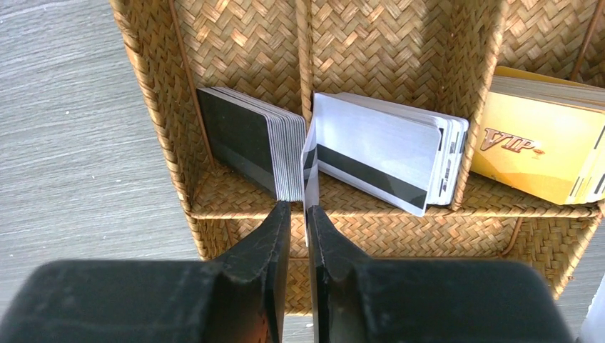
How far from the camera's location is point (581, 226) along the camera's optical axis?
0.19 meters

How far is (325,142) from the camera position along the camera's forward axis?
213mm

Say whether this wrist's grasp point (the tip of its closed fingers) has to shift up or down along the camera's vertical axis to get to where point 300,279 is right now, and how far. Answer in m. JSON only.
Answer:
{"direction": "down", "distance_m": 0.078}

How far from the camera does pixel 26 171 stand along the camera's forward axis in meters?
0.26

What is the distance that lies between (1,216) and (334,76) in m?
0.34

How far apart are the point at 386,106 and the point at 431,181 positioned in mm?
50

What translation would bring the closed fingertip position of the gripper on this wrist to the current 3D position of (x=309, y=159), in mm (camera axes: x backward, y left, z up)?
(-24, -6, 24)

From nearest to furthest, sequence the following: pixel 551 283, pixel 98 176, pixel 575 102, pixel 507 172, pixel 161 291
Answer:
pixel 161 291
pixel 575 102
pixel 507 172
pixel 551 283
pixel 98 176

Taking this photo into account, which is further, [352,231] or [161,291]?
[352,231]

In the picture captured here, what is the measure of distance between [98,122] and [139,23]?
0.391 feet

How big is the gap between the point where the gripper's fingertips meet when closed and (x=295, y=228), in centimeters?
12.8

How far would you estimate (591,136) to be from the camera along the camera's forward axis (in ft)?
0.49

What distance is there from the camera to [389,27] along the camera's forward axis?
0.621ft

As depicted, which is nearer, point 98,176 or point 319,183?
point 319,183

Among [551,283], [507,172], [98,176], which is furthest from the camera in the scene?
[98,176]

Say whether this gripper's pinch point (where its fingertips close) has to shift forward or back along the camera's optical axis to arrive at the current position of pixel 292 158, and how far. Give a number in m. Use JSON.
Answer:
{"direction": "forward", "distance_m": 0.020}

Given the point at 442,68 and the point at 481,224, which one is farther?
the point at 481,224

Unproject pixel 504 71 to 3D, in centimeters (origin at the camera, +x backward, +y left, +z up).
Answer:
(-19.1, -12.5, 6.3)

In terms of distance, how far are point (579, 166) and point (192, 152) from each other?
231 mm

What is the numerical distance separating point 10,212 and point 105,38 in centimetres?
21.2

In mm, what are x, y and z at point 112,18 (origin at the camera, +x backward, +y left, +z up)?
(-196, 124, 99)

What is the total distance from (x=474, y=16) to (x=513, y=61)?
0.07 m

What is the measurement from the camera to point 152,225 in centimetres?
28.9

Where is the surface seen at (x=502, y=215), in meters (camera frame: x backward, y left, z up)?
(-0.182, -0.118, -0.026)

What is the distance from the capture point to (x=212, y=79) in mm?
211

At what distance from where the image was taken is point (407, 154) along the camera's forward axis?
0.17m

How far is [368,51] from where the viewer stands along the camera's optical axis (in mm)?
197
